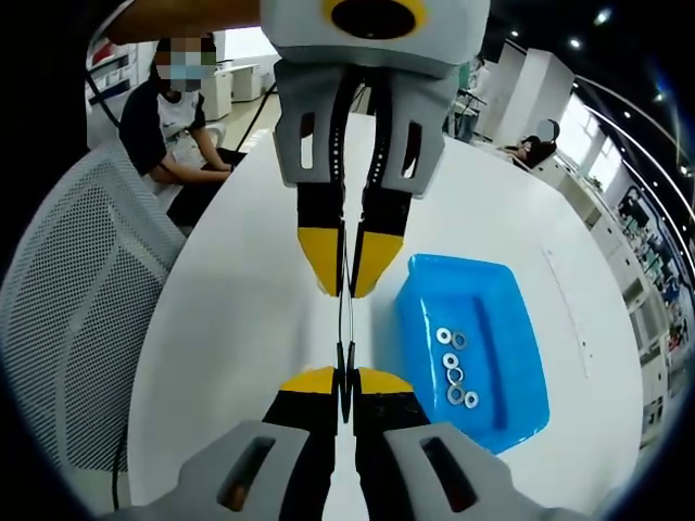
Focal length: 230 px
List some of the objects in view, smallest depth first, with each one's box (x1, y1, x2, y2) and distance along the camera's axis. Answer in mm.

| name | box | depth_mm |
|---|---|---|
| metal washer | [463, 391, 479, 409] | 161 |
| blue plastic bin | [396, 254, 549, 454] | 181 |
| metal washer | [442, 353, 459, 370] | 184 |
| metal washer | [451, 331, 467, 351] | 197 |
| metal washer | [435, 328, 452, 345] | 200 |
| white cabinet | [201, 72, 231, 120] | 2020 |

